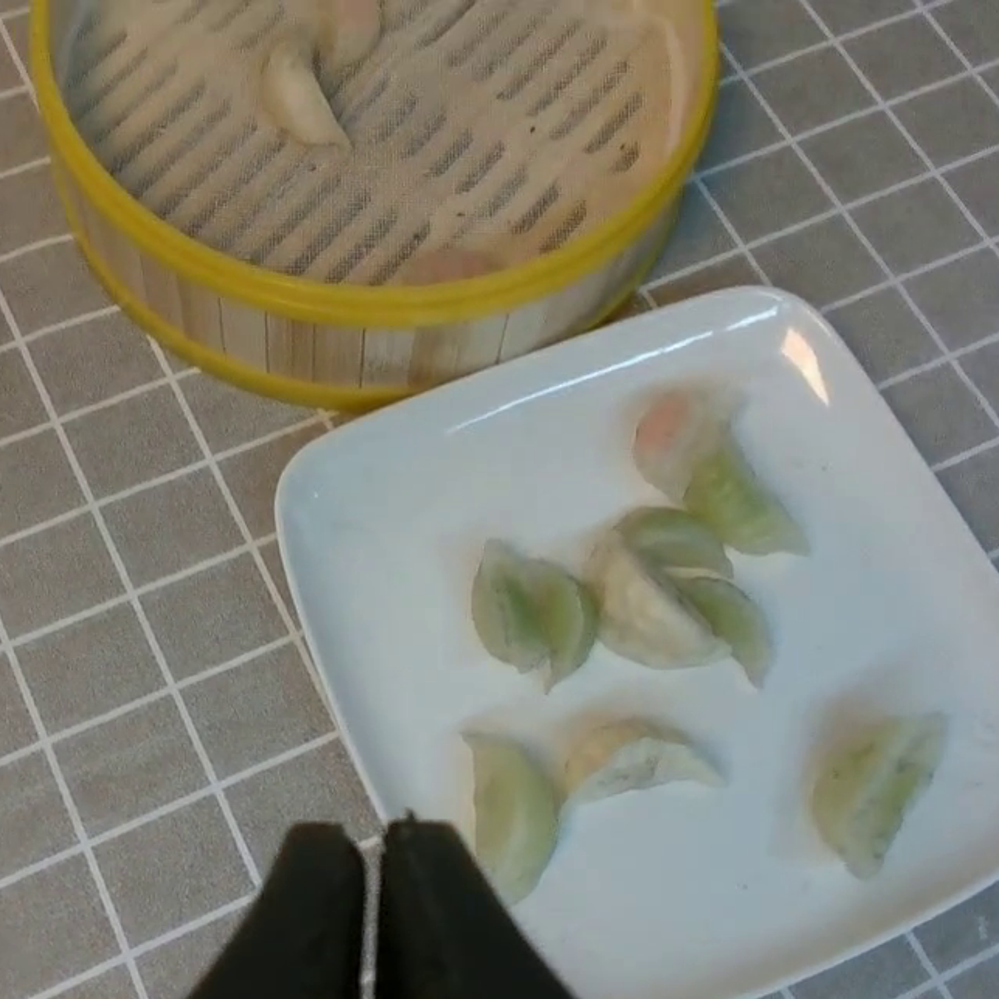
Q1. If I'm looking through this camera, how far away is the basket at pixel (342, 346)? Reply in plain English.
A1. Roughly 496 mm.

Q2. Can the hand, opened 400 mm, get around the plate at pixel (692, 905)? Yes or no?
A2. yes

